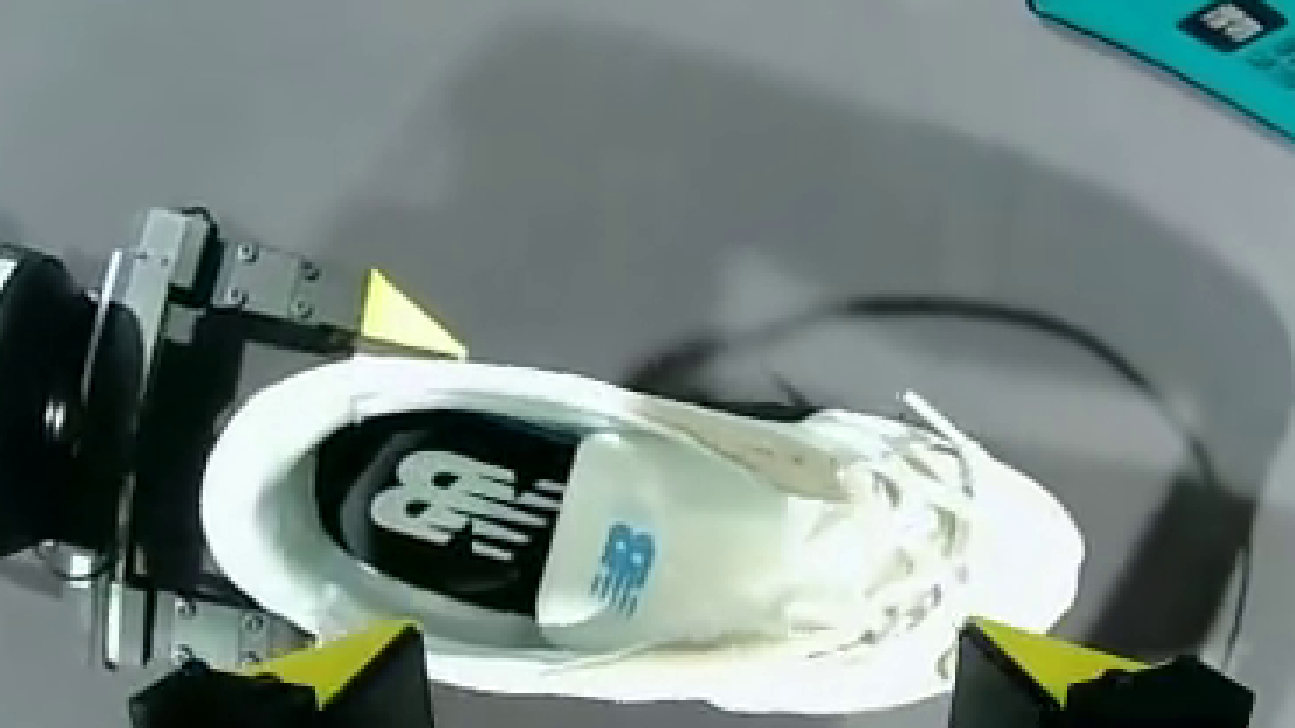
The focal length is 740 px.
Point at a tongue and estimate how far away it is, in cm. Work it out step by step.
Position in the image: (670, 544)
Endpoints: (559, 528), (792, 589)
Apparent size = √((792 - 559)² + (589 - 528)²) = 241 px
Real size ≈ 6.1 cm
Distance from the camera = focal length × real size / apparent size = 740 × 6.1 / 241 = 18.7 cm
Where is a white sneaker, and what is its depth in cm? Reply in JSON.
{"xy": [586, 540], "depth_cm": 17.8}
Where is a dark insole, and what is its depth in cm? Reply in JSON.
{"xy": [446, 498], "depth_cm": 20.7}
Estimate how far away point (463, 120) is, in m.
0.26
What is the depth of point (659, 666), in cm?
17.0
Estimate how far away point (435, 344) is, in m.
0.22
